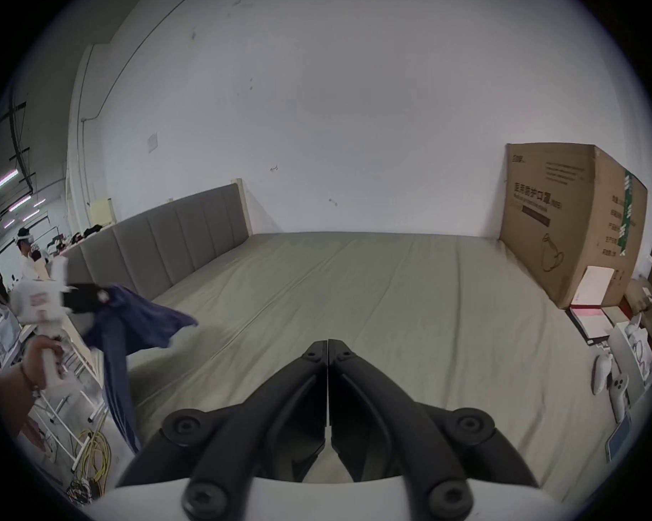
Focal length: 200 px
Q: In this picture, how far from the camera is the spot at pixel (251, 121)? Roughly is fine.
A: 0.97 m
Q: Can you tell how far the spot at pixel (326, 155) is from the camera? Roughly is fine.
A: 0.95 m
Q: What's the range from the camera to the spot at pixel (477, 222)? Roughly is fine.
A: 0.85 m
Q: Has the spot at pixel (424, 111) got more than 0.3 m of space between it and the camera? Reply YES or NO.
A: YES
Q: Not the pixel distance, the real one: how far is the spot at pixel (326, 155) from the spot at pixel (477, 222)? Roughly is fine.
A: 0.86 m
